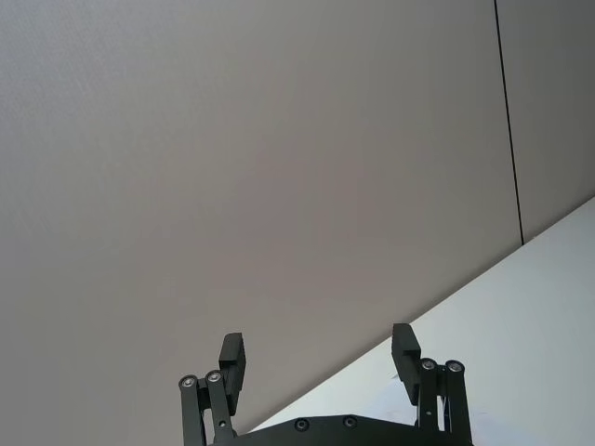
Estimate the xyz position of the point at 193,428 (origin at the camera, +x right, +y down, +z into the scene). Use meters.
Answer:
(-0.042, 0.084, 0.144)

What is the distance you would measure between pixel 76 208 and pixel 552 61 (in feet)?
2.104

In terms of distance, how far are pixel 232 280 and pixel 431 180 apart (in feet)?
0.873

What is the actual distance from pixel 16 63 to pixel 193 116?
12.1 cm

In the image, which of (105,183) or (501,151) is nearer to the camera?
(105,183)

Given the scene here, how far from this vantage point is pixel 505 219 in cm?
52.2

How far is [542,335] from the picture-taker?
1.217ft

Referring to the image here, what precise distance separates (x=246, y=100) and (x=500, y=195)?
38.5cm

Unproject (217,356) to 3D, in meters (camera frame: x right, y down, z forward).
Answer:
(-0.076, 0.129, 0.338)

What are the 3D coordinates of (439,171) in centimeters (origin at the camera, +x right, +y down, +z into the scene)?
(17.2, -5.6, 44.7)

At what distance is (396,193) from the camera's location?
418 mm

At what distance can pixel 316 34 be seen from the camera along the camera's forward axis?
348 mm

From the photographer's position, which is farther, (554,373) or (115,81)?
(554,373)

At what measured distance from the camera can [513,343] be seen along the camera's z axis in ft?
1.212

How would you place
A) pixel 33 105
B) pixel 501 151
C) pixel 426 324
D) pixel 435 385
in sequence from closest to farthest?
pixel 435 385
pixel 33 105
pixel 426 324
pixel 501 151

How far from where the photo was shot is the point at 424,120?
1.397 feet

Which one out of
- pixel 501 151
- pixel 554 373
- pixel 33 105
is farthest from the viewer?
pixel 501 151

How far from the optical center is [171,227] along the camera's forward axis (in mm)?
306

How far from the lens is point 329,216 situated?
0.379m

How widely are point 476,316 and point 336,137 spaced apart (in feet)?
0.860

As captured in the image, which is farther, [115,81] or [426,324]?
[426,324]

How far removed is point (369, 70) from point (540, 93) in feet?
1.043

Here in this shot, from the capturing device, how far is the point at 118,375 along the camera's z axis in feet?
0.982
